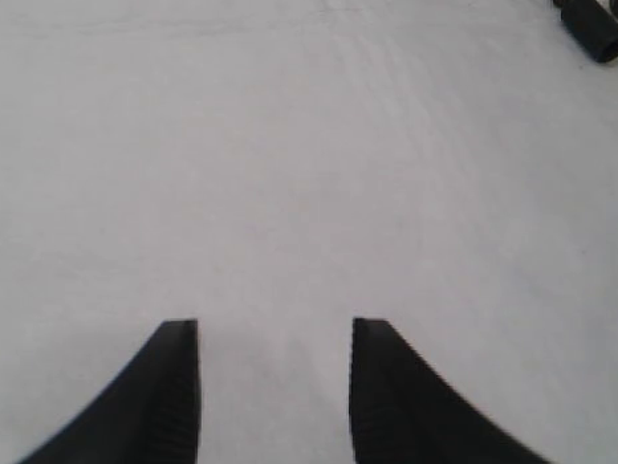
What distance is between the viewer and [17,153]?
0.233m

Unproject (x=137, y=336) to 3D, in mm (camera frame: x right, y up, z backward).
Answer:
(-53, -32, -203)

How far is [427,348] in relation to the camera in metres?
0.219

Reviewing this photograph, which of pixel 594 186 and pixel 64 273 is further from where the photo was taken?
pixel 594 186

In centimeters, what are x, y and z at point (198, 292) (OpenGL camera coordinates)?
(-3.6, -2.0, -21.5)

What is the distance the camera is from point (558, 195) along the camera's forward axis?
27.0 centimetres

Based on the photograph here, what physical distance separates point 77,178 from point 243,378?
0.311ft

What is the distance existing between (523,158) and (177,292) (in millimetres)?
156

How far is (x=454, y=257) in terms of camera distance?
242 millimetres

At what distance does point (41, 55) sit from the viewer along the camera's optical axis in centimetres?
26.3

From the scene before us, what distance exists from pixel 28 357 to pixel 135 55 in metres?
0.139

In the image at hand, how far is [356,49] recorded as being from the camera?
300 mm

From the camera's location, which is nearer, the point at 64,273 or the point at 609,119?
the point at 64,273

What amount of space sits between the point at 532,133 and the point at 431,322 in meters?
0.112

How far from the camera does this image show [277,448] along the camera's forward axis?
192 millimetres

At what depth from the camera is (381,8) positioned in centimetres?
32.2

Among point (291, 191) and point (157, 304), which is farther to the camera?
point (291, 191)
